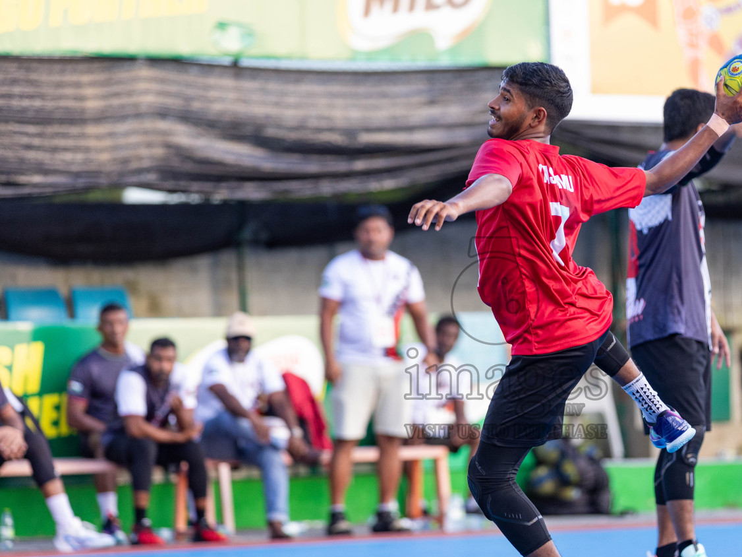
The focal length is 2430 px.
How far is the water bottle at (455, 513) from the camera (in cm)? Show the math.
Edge pixels: (455, 493), (453, 532)
True span ≈ 29.6 cm
Span in the image = √((455 - 453)² + (532 - 493)²) = 39 px
Distance from the camera = focal length · true span / span in the image = 2430 · 29.6 / 39 = 1844.3 cm
